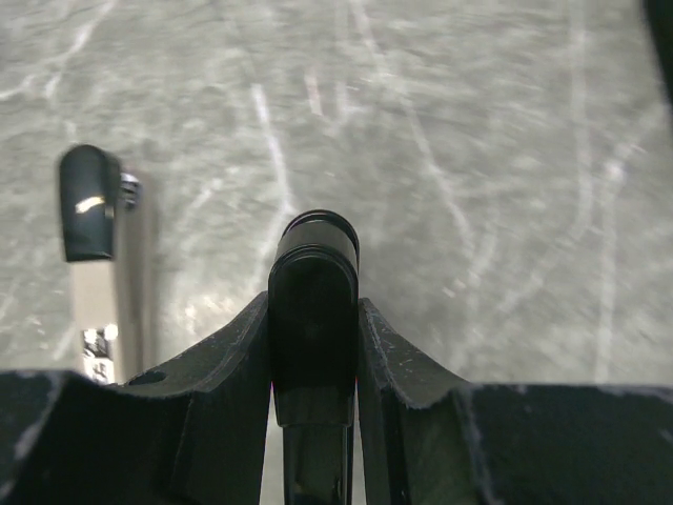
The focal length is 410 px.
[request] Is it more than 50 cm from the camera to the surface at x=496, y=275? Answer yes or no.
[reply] no
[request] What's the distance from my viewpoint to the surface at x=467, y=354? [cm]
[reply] 28.8
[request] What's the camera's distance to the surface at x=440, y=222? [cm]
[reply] 30.2
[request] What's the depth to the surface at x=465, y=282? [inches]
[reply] 11.7
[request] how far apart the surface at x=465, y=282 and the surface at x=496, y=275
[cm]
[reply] 2.5
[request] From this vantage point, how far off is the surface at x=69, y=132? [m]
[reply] 0.280
